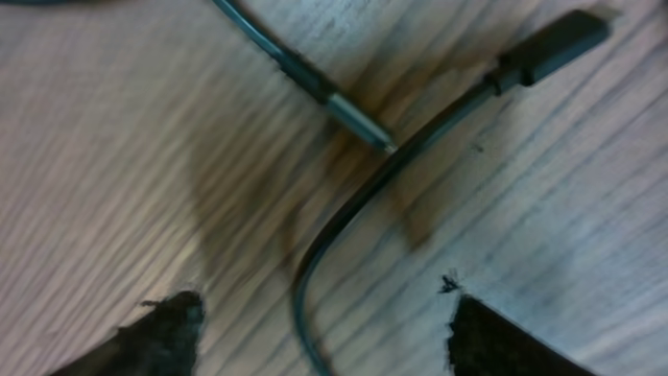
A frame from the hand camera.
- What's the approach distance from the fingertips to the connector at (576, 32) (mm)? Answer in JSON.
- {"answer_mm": 24}
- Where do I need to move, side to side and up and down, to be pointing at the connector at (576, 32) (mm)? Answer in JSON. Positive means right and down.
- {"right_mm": 63, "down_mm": -71}
